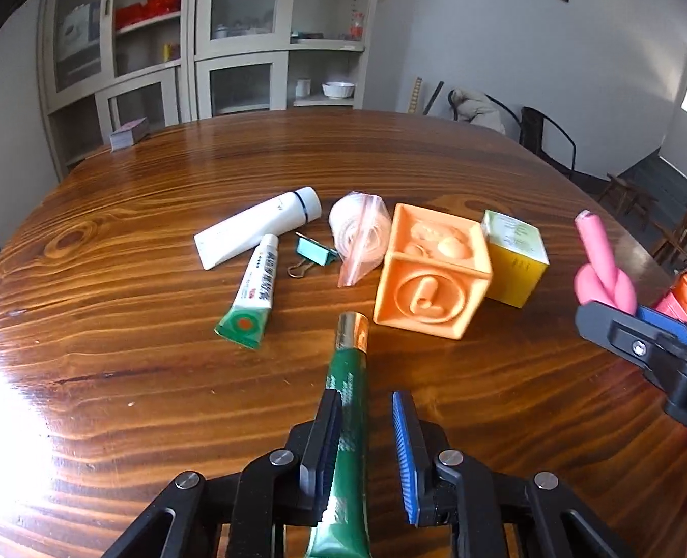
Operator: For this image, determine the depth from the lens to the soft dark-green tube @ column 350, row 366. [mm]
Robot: 137 millimeters
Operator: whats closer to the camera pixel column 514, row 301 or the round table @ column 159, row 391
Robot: The round table @ column 159, row 391
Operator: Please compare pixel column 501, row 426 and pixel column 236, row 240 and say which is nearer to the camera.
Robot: Pixel column 501, row 426
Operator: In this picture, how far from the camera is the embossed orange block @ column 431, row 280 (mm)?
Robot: 156 millimeters
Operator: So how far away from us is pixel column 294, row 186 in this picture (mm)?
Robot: 309 millimeters
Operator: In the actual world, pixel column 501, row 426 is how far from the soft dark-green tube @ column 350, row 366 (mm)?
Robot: 87 millimeters
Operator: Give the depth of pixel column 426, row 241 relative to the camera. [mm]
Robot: 165 millimeters
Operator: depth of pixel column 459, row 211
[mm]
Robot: 297 millimeters
